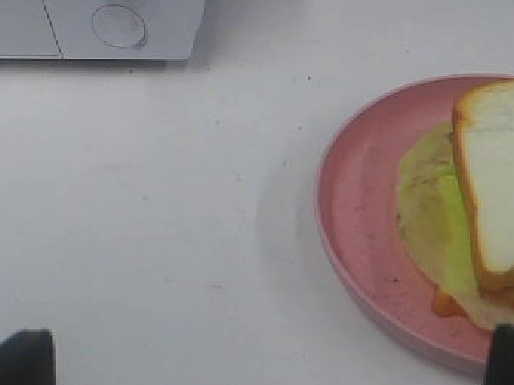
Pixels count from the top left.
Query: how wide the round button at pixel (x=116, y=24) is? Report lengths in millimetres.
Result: 35 millimetres.
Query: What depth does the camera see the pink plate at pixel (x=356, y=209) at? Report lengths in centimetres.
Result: 44.5 centimetres.
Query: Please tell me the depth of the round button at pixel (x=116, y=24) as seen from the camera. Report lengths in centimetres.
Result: 50.1 centimetres.
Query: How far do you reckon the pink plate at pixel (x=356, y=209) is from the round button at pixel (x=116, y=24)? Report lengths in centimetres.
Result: 20.7 centimetres.
